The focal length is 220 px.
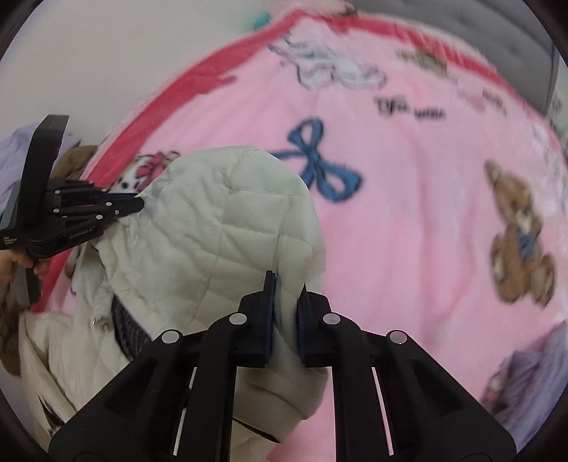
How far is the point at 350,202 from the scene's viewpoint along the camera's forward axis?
0.634ft

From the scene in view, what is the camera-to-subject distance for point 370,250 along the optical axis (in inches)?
6.76

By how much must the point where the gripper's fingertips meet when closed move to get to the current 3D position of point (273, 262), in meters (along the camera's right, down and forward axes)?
(-0.007, -0.014, 0.000)

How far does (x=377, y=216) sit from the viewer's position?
18.5 centimetres

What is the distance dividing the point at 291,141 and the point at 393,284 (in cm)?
18.3

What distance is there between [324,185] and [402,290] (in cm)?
11.9

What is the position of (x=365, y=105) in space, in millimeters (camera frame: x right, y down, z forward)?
(119, -173, 269)

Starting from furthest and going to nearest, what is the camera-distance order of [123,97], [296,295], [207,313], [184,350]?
1. [123,97]
2. [207,313]
3. [296,295]
4. [184,350]

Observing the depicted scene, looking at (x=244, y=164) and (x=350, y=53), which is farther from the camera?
(x=350, y=53)

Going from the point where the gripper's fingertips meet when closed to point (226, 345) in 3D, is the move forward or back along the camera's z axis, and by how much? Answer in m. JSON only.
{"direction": "back", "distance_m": 0.066}

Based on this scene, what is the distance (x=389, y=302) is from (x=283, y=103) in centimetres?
28.2

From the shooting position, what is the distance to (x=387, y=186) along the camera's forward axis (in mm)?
199

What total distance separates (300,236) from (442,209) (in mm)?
167

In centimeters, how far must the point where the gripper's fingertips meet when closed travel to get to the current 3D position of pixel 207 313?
6.0

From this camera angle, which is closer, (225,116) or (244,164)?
(244,164)

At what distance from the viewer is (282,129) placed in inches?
9.81

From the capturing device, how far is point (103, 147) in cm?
29.8

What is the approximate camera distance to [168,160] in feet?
0.793

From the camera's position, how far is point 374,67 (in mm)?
344

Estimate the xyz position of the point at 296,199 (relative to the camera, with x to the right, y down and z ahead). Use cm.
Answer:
(0.8, -1.6, 13.8)

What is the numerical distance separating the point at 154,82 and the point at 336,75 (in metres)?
0.613

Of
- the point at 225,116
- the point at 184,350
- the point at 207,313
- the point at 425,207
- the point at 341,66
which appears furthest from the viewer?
the point at 341,66

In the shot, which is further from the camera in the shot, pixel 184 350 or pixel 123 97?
pixel 123 97

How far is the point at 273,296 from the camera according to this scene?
9.7 cm

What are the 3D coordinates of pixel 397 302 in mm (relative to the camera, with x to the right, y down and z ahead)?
(92, 62, 150)

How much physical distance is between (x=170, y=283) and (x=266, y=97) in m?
0.287

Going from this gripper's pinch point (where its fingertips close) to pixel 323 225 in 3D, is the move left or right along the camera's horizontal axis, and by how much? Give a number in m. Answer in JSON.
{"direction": "right", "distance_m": 0.034}
